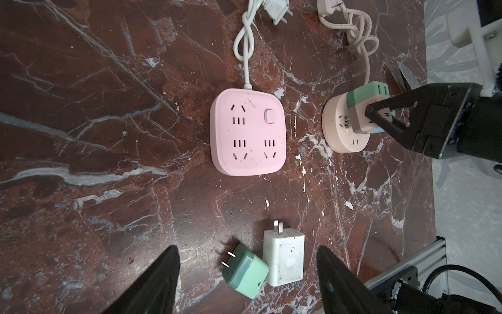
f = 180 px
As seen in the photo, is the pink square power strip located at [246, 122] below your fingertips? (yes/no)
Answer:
no
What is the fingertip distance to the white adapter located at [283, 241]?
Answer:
15.4 cm
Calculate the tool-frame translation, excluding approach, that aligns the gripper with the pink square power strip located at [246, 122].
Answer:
left 0.1 cm, up 2.6 cm
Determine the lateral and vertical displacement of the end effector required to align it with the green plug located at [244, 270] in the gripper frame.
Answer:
left 0.4 cm, down 12.0 cm
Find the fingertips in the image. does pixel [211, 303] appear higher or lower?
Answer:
lower
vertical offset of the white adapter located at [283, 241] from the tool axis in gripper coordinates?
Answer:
down 10.9 cm
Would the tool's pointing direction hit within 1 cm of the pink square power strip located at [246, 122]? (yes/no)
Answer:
no
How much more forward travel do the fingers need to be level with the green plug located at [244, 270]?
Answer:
6.9 cm
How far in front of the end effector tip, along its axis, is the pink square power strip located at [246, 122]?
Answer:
14.6 cm
